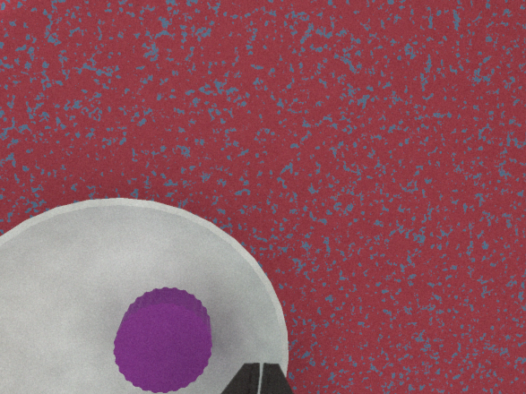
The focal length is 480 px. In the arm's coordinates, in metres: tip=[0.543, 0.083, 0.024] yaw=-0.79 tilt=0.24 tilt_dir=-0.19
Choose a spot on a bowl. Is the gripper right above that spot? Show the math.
Bowl: pixel (87, 300)
Where the gripper would land: (239, 282)
Offset right in the image ≈ -0.073 m
Offset up in the image ≈ -0.010 m
Image right, in the arm's axes = (cos(yaw), sin(yaw)) = (cos(-0.79), sin(-0.79)) = (0.704, -0.710)
Image up, in the arm's axes = (-sin(yaw), cos(yaw)) = (0.710, 0.704)
Move = offset right × image right + offset up × image up = -0.073 × (0.704, -0.710) + (-0.010) × (0.710, 0.704) = (-0.058, 0.045) m
Target = tip + move = (0.543, 0.083) + (-0.058, 0.045) = (0.485, 0.128) m
Distance to move = √((-0.058)² + 0.045²) = 0.073 m
Lined up (within 0.02 m)? 0.073 ≥ 0.02, so no
